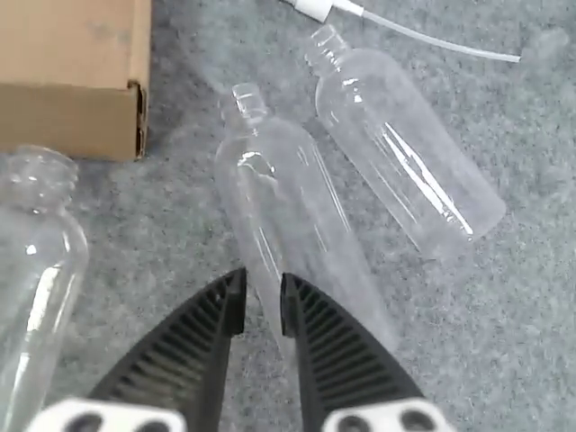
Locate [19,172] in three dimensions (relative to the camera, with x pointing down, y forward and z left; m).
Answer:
(-0.016, 0.145, 0.098)

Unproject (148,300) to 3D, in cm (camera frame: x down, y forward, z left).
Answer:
(3.1, 14.9, 5.4)

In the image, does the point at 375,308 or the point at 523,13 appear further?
the point at 523,13

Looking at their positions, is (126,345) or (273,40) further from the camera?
(273,40)

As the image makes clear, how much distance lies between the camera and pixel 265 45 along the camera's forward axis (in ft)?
0.644

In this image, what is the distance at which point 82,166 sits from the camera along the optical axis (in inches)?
6.11

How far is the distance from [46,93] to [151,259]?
6.6cm

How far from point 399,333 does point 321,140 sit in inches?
3.69

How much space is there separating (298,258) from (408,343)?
0.199 feet

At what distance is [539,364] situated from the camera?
0.195m

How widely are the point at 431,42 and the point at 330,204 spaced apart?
12.1cm

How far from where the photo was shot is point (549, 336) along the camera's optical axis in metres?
0.202

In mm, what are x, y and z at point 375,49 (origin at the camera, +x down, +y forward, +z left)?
(-89, 217, -42)

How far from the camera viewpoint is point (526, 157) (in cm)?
23.0

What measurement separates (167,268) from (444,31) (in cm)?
20.4

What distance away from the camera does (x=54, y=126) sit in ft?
0.431

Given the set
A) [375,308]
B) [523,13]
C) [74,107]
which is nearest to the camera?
[74,107]

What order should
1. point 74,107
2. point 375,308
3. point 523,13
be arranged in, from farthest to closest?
point 523,13 → point 375,308 → point 74,107

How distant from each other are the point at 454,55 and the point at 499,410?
187 mm

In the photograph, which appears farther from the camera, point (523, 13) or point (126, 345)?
point (523, 13)

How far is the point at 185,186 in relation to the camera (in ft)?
0.541

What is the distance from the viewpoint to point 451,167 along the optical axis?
0.693 feet

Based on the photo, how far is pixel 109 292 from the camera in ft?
0.479
